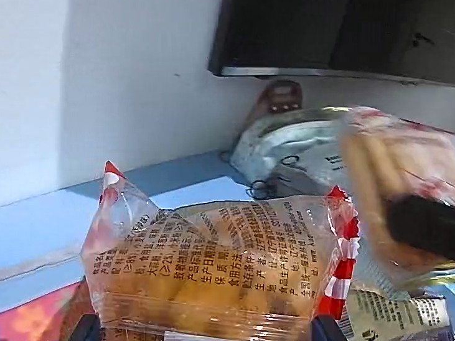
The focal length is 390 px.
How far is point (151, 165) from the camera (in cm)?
45.6
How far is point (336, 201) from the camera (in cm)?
13.2
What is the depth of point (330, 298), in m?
0.119
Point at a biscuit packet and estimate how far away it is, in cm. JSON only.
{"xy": [206, 298], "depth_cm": 10.2}
